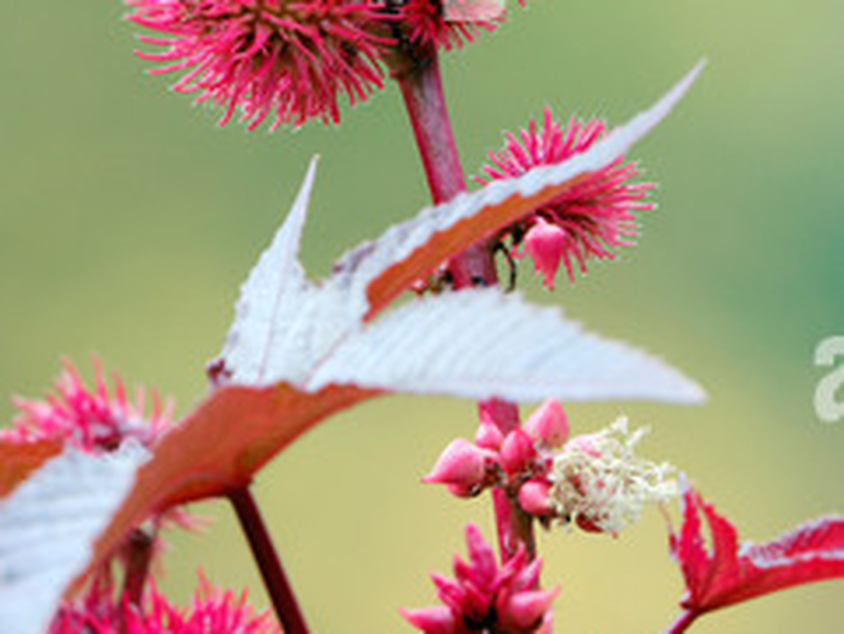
Report the point-to-point distance between the red stem located at (474, 257) and the small bud cluster located at (558, 471).
3.2 centimeters
which is nearer, the plant stalk located at (285, 607) or the red stem located at (474, 257)
The plant stalk
Can you tell me whether the pink spiny seed pod located at (260, 15) or the small bud cluster located at (558, 471) is closer to the camera?
The small bud cluster
